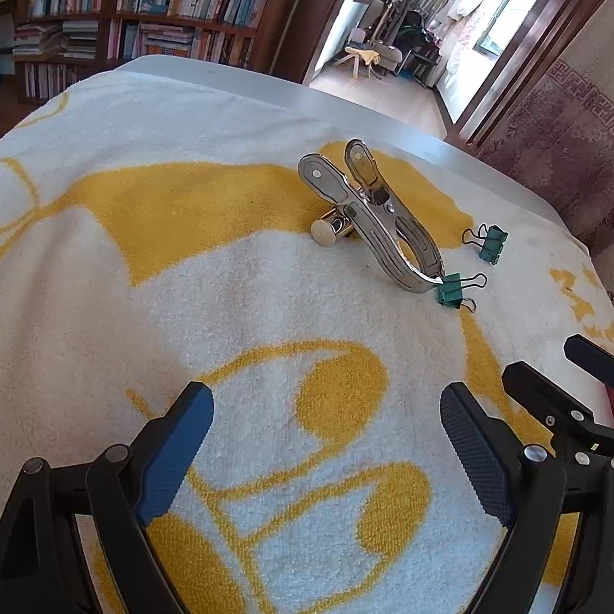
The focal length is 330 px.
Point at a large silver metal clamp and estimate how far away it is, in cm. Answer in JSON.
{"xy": [377, 218], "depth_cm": 19.5}
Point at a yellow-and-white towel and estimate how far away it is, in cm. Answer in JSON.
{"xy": [225, 293], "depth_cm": 15.9}
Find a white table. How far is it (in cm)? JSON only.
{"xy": [374, 116], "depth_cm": 41.6}
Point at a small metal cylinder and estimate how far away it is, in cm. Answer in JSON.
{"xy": [329, 229], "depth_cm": 19.5}
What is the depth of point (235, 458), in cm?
11.5
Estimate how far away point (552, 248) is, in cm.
37.2
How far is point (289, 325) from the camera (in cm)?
16.2
